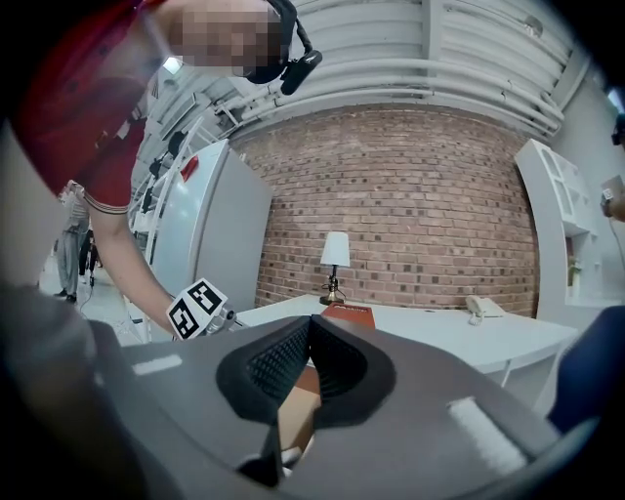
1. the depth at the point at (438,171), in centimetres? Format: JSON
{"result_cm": 80.2}
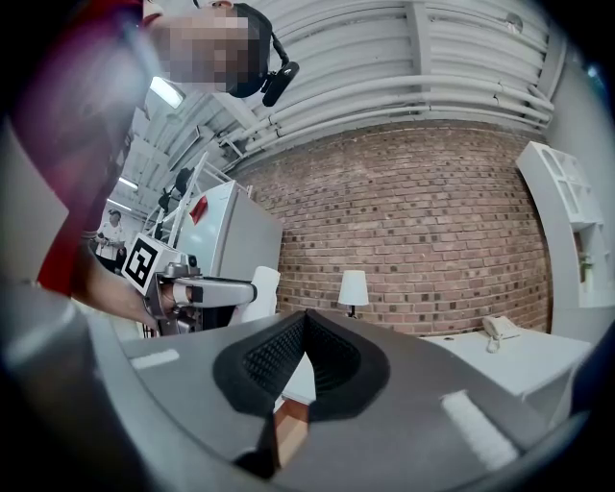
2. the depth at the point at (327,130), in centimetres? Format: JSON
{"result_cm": 134.3}
